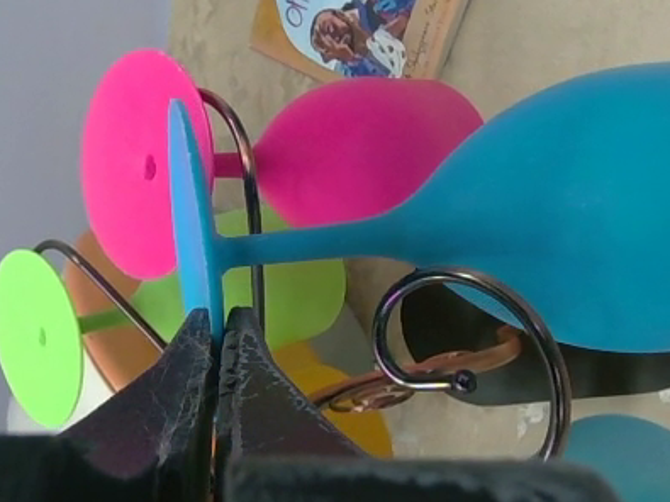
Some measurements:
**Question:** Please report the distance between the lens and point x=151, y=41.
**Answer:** 690 millimetres

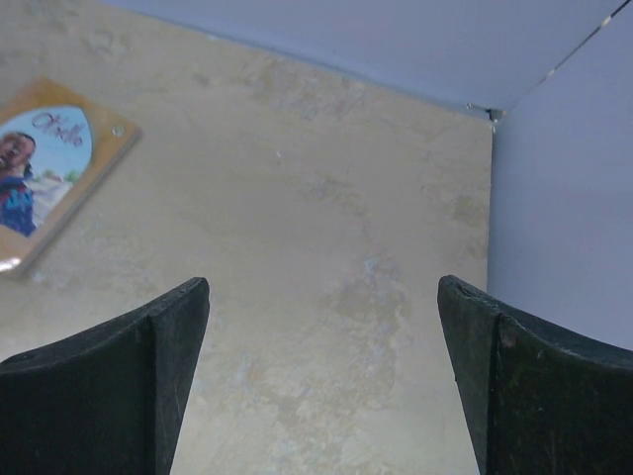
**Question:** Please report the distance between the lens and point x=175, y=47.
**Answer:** 487 millimetres

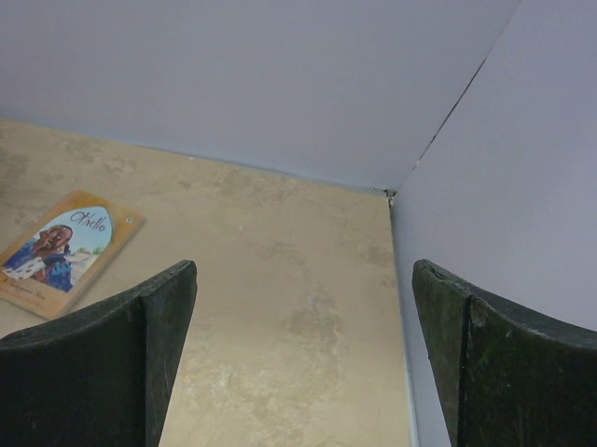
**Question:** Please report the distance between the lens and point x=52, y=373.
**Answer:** 66 millimetres

